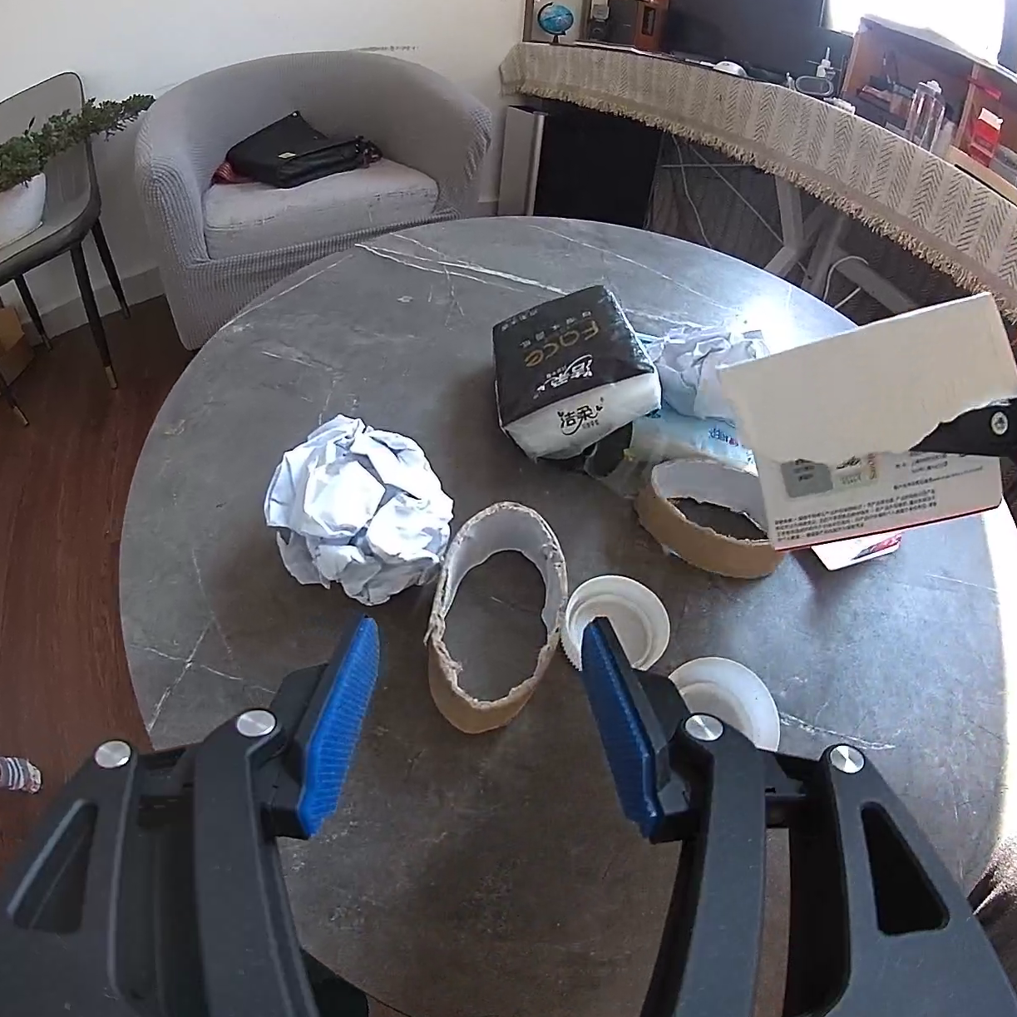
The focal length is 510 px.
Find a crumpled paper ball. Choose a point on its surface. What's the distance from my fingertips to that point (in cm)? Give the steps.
Where the fingertips would meet: pixel (476, 630), depth ≈ 13.1 cm
Crumpled paper ball: pixel (358, 520), depth ≈ 12.5 cm
Forward = object depth − fingertip depth = 12.5 − 13.1 = -0.6 cm
Right of the fingertips ≈ -2.9 cm
Down from the fingertips ≈ -2.9 cm
Straight-line distance = √(forward² + right² + down²) = √((-0.6)² + (-2.9)² + (-2.9)²) = 4.1 cm
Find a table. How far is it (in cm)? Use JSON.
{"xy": [566, 878], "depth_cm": 9.9}
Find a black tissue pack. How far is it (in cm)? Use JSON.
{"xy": [570, 371], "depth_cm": 16.4}
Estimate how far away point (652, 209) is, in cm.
149.2
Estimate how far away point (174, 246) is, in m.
0.72
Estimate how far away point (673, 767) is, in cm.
7.0
